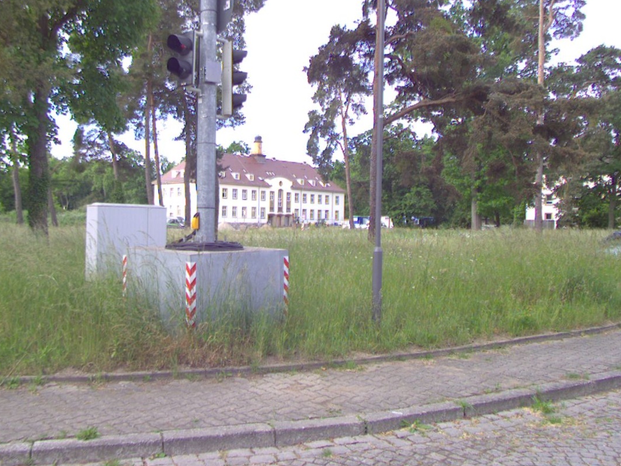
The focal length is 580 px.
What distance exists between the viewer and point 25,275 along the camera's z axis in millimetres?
6044

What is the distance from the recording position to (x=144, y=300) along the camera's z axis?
5426 mm

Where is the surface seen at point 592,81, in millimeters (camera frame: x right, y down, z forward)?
(27382, -14388, 60124)

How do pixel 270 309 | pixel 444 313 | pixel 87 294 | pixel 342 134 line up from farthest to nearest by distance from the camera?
pixel 342 134
pixel 444 313
pixel 270 309
pixel 87 294

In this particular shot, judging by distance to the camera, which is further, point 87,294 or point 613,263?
point 613,263

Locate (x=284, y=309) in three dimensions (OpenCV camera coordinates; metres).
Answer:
(-0.31, 0.81, 6.43)

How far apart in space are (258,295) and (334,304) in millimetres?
966

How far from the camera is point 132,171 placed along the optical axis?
58.2 metres

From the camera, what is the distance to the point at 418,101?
67.1ft

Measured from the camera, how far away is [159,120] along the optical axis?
56.8 m

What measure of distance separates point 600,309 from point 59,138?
16441mm

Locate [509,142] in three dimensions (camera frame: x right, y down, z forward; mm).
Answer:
(6577, -2918, 20195)

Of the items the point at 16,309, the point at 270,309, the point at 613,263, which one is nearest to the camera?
the point at 16,309

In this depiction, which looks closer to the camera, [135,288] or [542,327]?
[135,288]

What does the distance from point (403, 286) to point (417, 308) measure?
3.74 feet

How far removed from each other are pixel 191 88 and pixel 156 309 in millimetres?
2457

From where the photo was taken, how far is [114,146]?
56119 mm

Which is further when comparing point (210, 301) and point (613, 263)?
point (613, 263)

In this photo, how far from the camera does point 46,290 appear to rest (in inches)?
218

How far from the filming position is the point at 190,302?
5.70 m

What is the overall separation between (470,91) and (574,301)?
11622mm

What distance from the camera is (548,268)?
9489 mm

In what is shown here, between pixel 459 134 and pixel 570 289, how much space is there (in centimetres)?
1269
